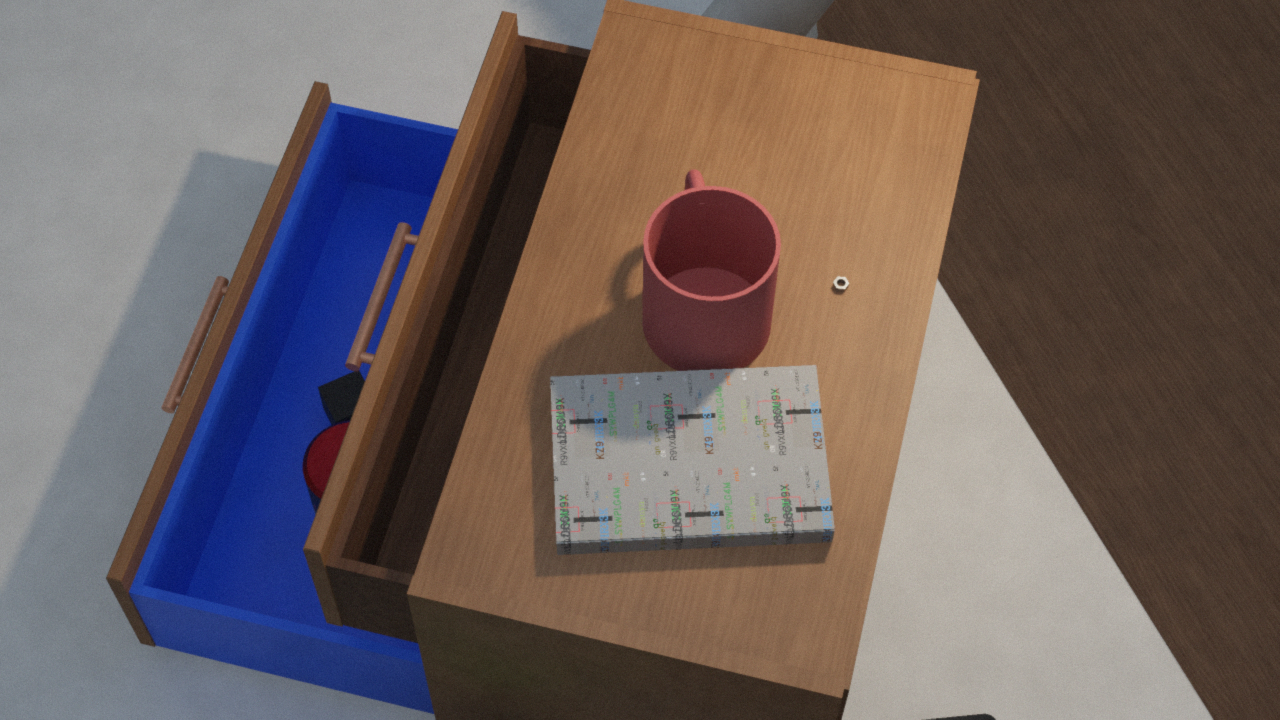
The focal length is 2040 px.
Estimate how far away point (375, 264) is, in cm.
176.9
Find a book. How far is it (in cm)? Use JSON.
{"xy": [689, 460], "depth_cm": 133.7}
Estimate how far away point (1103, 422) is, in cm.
256.2
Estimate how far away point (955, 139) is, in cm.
149.2
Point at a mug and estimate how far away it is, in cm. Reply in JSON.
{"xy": [709, 262], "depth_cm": 142.4}
